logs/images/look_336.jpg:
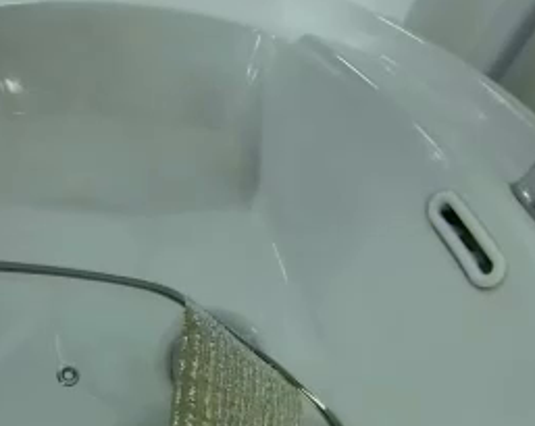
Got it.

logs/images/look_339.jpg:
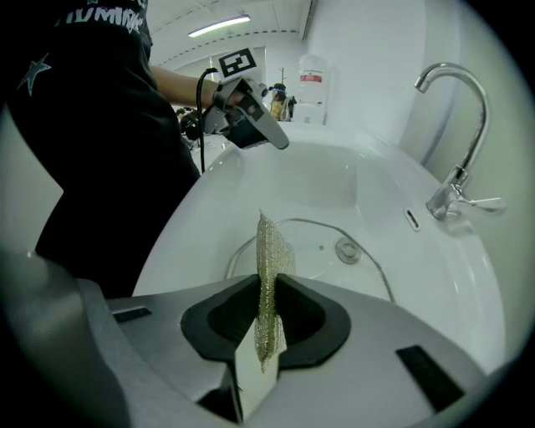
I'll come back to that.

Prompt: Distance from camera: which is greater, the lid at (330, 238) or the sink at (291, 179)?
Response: the sink

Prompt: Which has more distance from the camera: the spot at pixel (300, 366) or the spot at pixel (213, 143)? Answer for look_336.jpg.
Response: the spot at pixel (213, 143)

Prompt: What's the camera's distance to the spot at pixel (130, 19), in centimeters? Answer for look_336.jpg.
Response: 28.3 cm

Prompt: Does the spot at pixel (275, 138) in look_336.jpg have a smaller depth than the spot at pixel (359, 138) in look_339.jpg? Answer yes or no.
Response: yes

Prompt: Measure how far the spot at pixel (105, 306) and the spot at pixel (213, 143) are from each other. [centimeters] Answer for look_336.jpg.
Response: 21.2 cm

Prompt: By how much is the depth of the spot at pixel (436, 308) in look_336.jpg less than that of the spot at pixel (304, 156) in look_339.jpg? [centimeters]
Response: 23.1 cm

